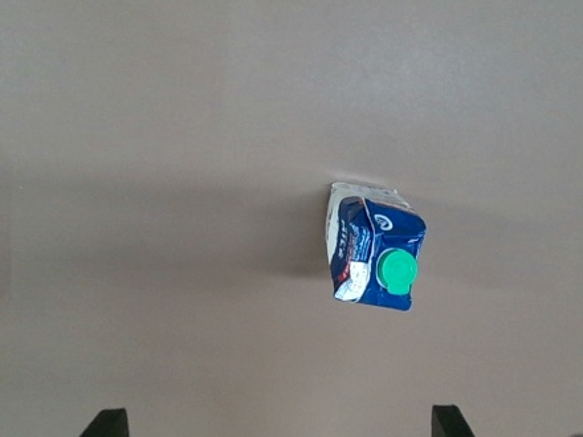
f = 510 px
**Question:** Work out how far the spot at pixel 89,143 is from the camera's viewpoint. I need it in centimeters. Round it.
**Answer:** Roughly 59 centimeters

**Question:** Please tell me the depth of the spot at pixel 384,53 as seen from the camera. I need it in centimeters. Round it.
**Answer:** Roughly 56 centimeters

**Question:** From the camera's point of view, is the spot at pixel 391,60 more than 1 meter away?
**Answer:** Nope

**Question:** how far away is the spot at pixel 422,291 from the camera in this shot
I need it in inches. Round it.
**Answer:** Roughly 24 inches

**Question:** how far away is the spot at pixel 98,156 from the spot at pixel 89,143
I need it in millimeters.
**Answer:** Roughly 17 millimeters

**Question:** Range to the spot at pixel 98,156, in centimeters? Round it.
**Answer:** Roughly 59 centimeters

